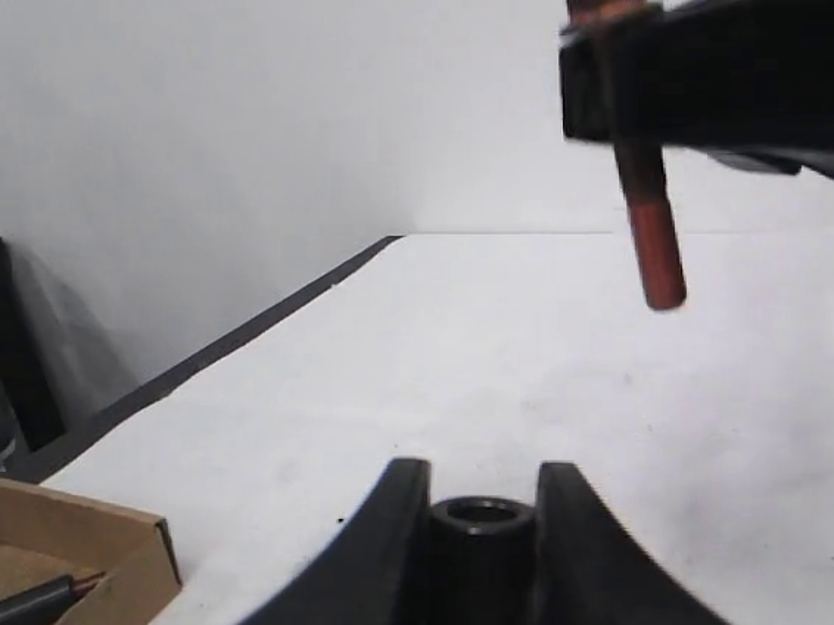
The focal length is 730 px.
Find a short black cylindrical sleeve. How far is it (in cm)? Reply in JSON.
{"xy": [478, 590], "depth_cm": 10.5}
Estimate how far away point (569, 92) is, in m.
0.156
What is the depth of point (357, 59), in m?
0.779
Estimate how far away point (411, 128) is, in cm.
79.5
